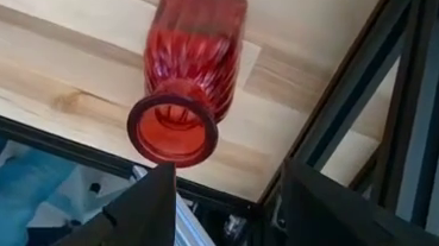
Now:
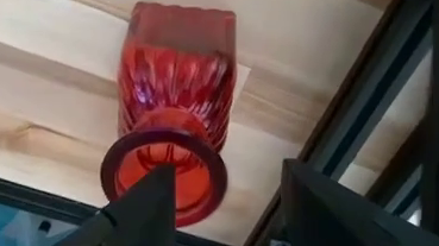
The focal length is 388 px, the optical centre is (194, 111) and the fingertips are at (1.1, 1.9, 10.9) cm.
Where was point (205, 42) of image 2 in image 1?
[216, 24]
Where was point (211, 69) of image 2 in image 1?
[215, 48]
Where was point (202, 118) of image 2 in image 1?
[204, 87]
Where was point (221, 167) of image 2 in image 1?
[215, 123]
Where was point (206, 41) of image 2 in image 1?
[217, 23]
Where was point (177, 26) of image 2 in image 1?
[195, 11]
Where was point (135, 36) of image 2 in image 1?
[159, 19]
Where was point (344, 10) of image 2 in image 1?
out of view
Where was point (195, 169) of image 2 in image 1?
[197, 127]
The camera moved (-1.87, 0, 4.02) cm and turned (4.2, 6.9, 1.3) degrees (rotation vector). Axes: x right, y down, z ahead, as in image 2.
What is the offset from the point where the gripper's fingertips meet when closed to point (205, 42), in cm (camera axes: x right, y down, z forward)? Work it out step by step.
In image 1: (216, 24)
Lens distortion: small
Corrected for the turn = (216, 24) rotated by (-4.2, -6.9, -1.3) degrees = (168, 53)
Parallax in x = 168 - 205 = -37 px
Pixels from centre = 168 - 194 = -26 px
Depth = (focal length * move right - pixels from centre * move ahead) / parallax = (388 * (-1.87) - (-26) * 4.02) / (-37) = (-725.56 - (-104.52)) / (-37) = -621.04 / (-37) = 16.8 cm
Right of the camera = (x - centre x) * depth / focal length = (205 - 194) * 16.8 / 388 = 0.5 cm
Down from the camera = (y - centre y) * depth / focal length = (42 - 111) * 16.8 / 388 = -3.0 cm
From the fingertips = (right, down, depth) - fingertips = (0.5, -3.0, 16.8) - (1.1, 1.9, 10.9) = (-0.6, -4.9, 5.9) cm
Is that point where the fingertips would close? no
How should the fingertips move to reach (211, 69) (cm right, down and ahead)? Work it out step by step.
In image 1: (215, 48)
Lens distortion: small
Corrected for the turn = (215, 48) rotated by (-4.2, -6.9, -1.3) degrees = (167, 77)
Parallax in x = 167 - 211 = -44 px
Pixels from centre = 167 - 194 = -27 px
Depth = (focal length * move right - pixels from centre * move ahead) / parallax = (388 * (-1.87) - (-27) * 4.02) / (-44) = (-725.56 - (-108.54)) / (-44) = -617.02 / (-44) = 14.0 cm
Right of the camera = (x - centre x) * depth / focal length = (211 - 194) * 14.0 / 388 = 0.6 cm
Down from the camera = (y - centre y) * depth / focal length = (69 - 111) * 14.0 / 388 = -1.5 cm
From the fingertips = (right, down, depth) - fingertips = (0.6, -1.5, 14.0) - (1.1, 1.9, 10.9) = (-0.5, -3.4, 3.1) cm
Is that point where the fingertips would close? no
